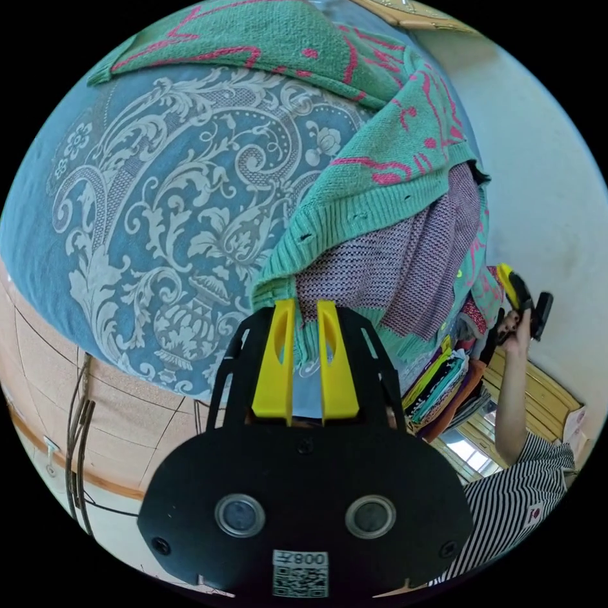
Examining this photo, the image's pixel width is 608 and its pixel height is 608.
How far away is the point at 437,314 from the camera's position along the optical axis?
1.406 ft

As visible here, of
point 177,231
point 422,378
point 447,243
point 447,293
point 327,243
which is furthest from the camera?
point 422,378

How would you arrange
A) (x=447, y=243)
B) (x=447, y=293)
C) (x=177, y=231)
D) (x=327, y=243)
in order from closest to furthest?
(x=177, y=231) → (x=327, y=243) → (x=447, y=243) → (x=447, y=293)

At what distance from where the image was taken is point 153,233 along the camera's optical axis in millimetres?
136

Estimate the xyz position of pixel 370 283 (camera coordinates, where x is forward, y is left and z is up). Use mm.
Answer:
(266, -101, 31)

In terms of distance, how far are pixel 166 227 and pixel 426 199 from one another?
1.229 ft

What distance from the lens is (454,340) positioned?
0.908 m

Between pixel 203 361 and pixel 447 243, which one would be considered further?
pixel 447 243

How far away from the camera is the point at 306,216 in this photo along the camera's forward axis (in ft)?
0.571

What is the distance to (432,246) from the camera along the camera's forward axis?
29.9cm

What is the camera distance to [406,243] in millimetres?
255

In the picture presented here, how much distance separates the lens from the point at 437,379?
73.0cm

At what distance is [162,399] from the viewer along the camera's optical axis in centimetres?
84.9

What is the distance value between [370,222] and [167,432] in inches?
68.62

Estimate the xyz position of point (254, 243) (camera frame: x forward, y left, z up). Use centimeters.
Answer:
(19.4, 5.5, 6.9)

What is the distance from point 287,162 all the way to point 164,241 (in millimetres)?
159

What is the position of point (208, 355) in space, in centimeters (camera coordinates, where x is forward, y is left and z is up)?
(21.2, 12.5, -6.7)

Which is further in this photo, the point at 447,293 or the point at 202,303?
the point at 447,293

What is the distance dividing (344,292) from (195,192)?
8.46 inches

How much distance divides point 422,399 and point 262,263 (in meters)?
0.987

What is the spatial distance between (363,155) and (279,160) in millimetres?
102

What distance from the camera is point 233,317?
214 mm

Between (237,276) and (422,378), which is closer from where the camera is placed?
(237,276)
